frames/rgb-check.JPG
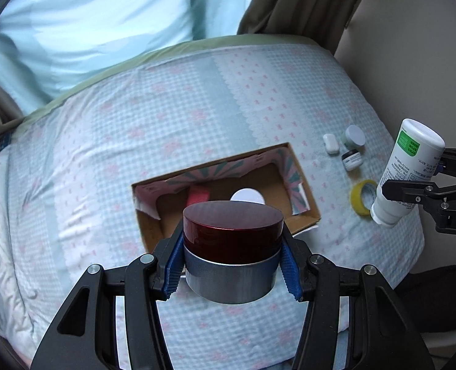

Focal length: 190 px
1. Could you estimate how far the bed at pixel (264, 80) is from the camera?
49.6 centimeters
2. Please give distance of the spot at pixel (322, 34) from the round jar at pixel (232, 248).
100.4 centimeters
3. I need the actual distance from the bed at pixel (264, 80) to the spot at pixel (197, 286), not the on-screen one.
56.0 centimeters
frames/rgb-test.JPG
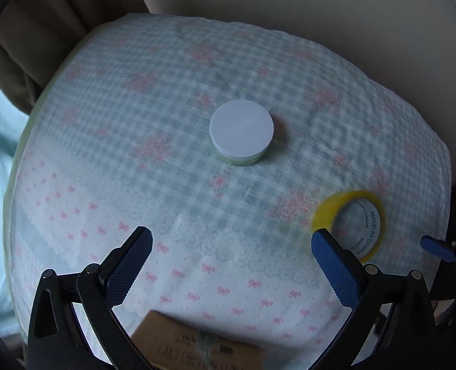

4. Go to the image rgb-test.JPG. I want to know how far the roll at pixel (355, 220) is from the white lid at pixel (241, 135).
18.9 centimeters
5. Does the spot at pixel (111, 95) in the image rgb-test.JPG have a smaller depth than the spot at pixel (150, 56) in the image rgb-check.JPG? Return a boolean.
true
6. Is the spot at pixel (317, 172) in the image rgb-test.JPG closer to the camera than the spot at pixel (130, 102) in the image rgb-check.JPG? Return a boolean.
true
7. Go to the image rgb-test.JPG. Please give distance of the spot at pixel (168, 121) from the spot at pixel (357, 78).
32.4 centimeters
